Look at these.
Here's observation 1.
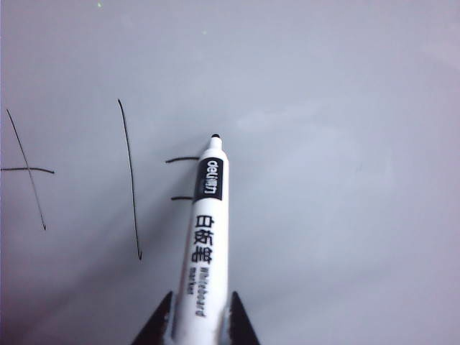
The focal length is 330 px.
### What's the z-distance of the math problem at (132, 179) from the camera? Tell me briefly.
The math problem at (132, 179) sits 22.3cm from the camera.

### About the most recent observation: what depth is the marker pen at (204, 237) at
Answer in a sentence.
The marker pen at (204, 237) has a depth from the camera of 10.9cm.

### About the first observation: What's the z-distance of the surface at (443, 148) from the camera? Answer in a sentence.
The camera sees the surface at (443, 148) at a depth of 15.0cm.

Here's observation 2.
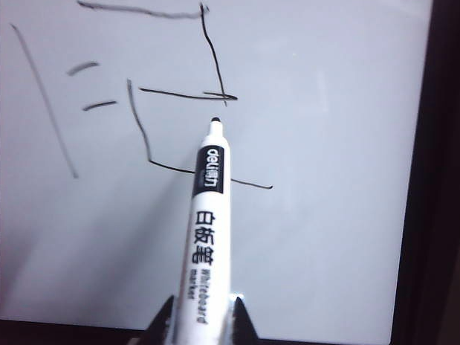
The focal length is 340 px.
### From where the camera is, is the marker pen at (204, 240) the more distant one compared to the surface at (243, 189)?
No

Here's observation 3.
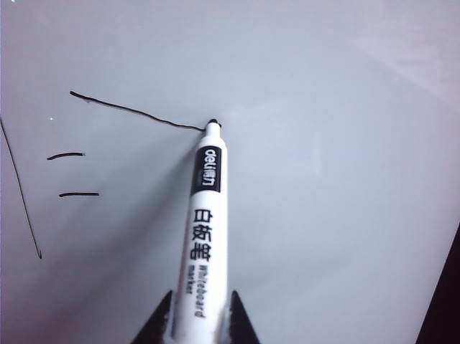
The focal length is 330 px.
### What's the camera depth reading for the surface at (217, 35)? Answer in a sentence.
In this image, the depth of the surface at (217, 35) is roughly 15.2cm.

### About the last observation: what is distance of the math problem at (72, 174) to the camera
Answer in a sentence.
The photo places the math problem at (72, 174) at a depth of 20.9cm.

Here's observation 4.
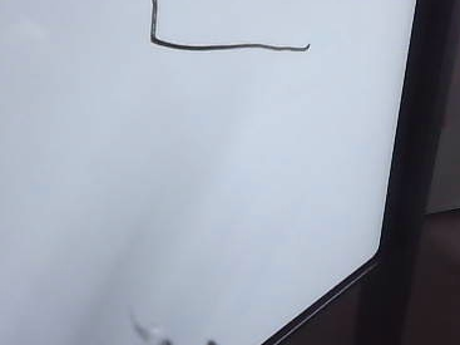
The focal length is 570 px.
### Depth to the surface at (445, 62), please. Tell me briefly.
The surface at (445, 62) lies at roughly 37.9cm from the camera.

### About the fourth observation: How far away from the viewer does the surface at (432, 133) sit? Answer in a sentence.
Looking through the camera, the surface at (432, 133) is about 41.3cm away.

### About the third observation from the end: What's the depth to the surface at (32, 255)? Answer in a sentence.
The camera sees the surface at (32, 255) at a depth of 38.4cm.

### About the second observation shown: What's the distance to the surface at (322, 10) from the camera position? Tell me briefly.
The surface at (322, 10) sits 19.5cm from the camera.

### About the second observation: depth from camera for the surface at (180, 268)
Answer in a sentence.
The estimated depth of the surface at (180, 268) from the camera is 35.2cm.

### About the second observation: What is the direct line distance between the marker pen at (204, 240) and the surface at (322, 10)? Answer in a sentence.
The real-world distance between the marker pen at (204, 240) and the surface at (322, 10) is approximately 15.8cm.

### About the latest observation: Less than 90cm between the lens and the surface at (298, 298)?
Yes

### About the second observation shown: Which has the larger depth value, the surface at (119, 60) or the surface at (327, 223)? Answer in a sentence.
Of the surface at (119, 60) and the surface at (327, 223), the one sitting further away is the surface at (327, 223).

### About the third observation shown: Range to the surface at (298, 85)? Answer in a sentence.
The photo places the surface at (298, 85) at a depth of 15.5cm.

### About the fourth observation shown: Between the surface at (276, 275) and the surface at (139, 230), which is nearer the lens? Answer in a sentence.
Between the surface at (139, 230) and the surface at (276, 275), the one that comes first in depth is the surface at (139, 230).

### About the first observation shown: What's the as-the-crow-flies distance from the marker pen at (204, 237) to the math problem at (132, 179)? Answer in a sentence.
distance from the marker pen at (204, 237) to the math problem at (132, 179) is roughly 13.0cm

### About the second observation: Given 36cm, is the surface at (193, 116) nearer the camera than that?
Yes

